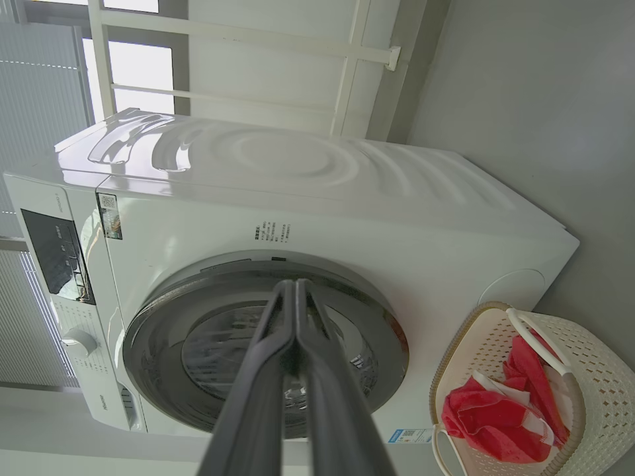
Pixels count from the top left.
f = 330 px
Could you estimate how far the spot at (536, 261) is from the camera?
476 mm
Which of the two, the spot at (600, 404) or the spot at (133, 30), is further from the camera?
The spot at (133, 30)
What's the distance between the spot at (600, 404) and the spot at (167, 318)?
502 mm
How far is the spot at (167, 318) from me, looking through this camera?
443 mm
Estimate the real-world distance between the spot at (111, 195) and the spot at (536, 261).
569 mm
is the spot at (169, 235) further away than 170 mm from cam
Yes
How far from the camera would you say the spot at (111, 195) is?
372 mm
